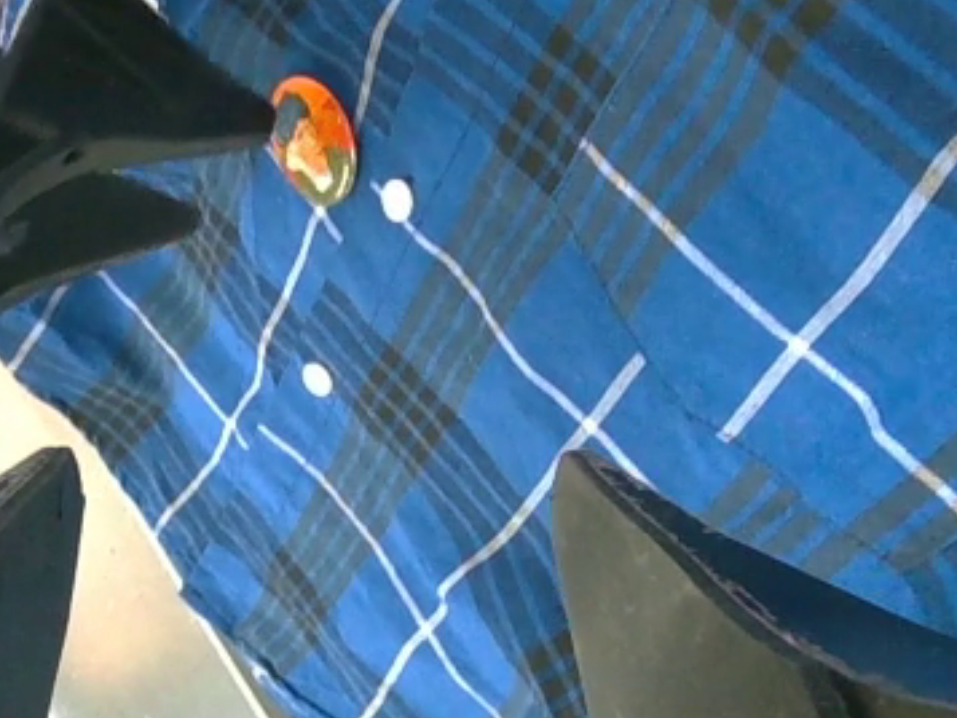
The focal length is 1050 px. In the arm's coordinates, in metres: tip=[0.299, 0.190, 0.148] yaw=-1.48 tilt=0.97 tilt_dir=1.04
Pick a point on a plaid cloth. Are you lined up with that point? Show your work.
Plaid cloth: pixel (789, 172)
Where the gripper would land if lowered vertically: (786, 271)
Error right in the picture ≈ -0.003 m
Error up in the picture ≈ 0.021 m
Picture right, in the arm's axes = (cos(yaw), sin(yaw)) = (cos(-1.48), sin(-1.48)) = (0.091, -0.996)
Picture up, in the arm's axes = (-sin(yaw), cos(yaw)) = (0.996, 0.091)
Move = error right × picture right + error up × picture up = -0.003 × (0.091, -0.996) + 0.021 × (0.996, 0.091) = (0.021, 0.005) m
Goal = tip + move = (0.299, 0.190) + (0.021, 0.005) = (0.320, 0.195) m
Length of the move = √(0.021² + 0.005²) = 0.022 m
Lined up (within 0.02 m)? 0.022 ≥ 0.02, so no
